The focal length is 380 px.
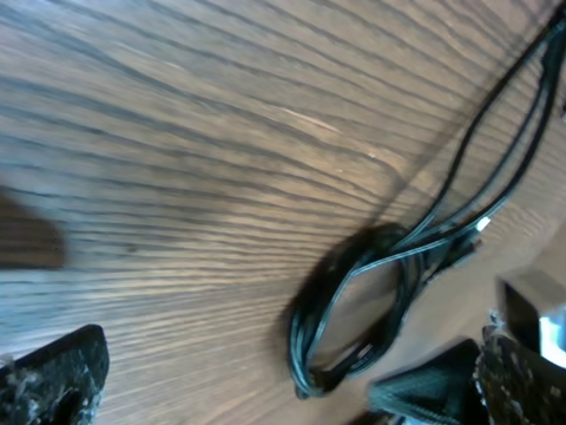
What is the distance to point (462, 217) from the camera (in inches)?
11.98

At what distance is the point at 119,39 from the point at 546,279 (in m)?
0.237

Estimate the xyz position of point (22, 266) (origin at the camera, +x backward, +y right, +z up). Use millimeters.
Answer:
(-95, -63, -13)

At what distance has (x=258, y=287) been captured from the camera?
17.0cm

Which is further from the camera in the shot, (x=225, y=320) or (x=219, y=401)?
(x=219, y=401)

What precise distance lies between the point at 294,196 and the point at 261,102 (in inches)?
1.78

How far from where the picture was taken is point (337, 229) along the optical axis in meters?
0.183

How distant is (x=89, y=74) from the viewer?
0.080 meters

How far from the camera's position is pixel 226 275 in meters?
0.149

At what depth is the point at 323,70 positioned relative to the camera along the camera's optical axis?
0.120m

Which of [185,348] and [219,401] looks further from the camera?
[219,401]

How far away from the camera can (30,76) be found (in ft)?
0.243

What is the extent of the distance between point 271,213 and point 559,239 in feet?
3.221

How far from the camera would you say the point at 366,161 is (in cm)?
16.5

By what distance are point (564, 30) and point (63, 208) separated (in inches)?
10.34

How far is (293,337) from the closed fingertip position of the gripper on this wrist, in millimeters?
113

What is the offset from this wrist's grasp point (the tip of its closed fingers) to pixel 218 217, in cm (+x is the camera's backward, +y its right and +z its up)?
(-3.3, -2.4, 3.2)

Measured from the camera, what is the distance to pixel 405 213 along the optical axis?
8.79 inches

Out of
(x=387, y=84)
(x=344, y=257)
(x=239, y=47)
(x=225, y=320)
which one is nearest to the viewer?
(x=239, y=47)

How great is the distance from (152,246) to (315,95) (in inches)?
2.74

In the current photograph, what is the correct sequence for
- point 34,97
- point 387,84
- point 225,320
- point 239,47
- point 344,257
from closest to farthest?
point 34,97 → point 239,47 → point 387,84 → point 225,320 → point 344,257

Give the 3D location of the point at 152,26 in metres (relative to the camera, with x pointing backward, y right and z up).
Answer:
(-0.082, -0.028, 0.040)

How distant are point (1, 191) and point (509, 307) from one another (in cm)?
24.8

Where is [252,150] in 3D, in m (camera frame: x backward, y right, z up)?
(-0.121, -0.009, 0.019)

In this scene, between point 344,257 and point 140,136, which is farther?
point 344,257

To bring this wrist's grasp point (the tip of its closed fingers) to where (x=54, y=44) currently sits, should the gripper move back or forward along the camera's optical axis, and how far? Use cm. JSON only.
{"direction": "back", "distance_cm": 2.1}

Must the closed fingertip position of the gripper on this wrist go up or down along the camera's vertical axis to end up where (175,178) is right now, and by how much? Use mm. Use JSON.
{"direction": "up", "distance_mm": 43}
